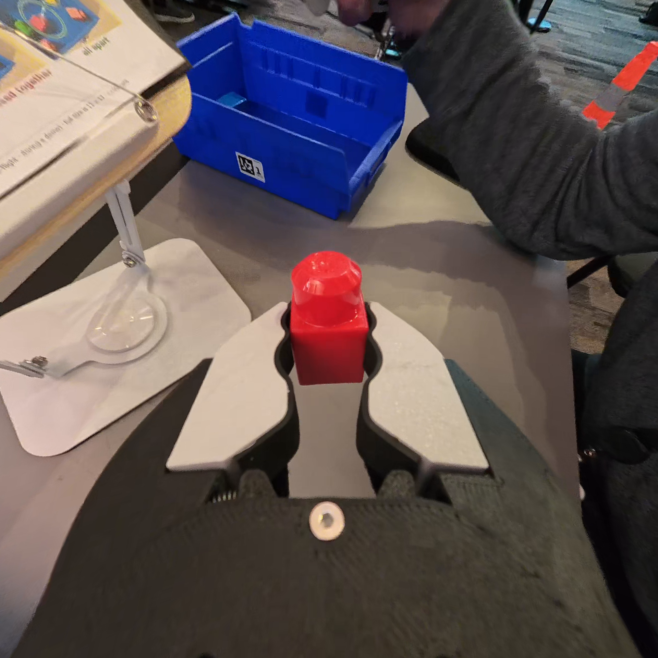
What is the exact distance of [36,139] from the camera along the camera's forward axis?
0.469 ft

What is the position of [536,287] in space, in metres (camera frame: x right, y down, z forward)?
(0.276, -0.056, 0.368)

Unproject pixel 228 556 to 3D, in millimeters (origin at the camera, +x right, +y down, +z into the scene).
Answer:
(-16, 37, 45)

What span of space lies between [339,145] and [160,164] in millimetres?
278

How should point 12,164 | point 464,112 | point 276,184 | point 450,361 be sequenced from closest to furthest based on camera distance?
point 450,361 < point 12,164 < point 464,112 < point 276,184

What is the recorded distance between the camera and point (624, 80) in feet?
3.089

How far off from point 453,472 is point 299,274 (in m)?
0.076

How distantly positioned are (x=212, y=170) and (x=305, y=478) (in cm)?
43.2

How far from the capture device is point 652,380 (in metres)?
0.242

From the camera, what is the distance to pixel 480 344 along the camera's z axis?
324 millimetres

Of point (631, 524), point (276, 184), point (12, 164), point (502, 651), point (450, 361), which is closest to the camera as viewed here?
point (502, 651)

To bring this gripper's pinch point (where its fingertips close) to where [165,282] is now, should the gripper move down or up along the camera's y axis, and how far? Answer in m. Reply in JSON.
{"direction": "up", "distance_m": 0.044}

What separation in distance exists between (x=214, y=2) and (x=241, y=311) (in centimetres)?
343.6

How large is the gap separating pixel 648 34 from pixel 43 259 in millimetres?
5420

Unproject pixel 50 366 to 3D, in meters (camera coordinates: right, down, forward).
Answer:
(-0.267, 0.036, 0.264)

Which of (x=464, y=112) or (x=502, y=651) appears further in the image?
(x=464, y=112)

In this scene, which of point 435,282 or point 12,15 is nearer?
point 12,15

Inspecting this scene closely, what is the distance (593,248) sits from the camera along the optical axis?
32.9 cm

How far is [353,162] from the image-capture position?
0.444 m

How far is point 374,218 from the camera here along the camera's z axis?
398 millimetres

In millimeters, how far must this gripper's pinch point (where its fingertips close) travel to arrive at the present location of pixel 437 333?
224

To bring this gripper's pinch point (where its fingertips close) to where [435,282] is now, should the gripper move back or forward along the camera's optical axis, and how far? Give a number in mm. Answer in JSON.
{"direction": "forward", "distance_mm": 215}

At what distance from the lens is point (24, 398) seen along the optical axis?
25.5 cm

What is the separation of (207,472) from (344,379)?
76 mm

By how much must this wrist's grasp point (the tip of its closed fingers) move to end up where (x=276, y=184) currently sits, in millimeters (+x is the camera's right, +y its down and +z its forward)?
(-72, -188, 235)

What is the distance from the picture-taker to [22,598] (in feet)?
0.662
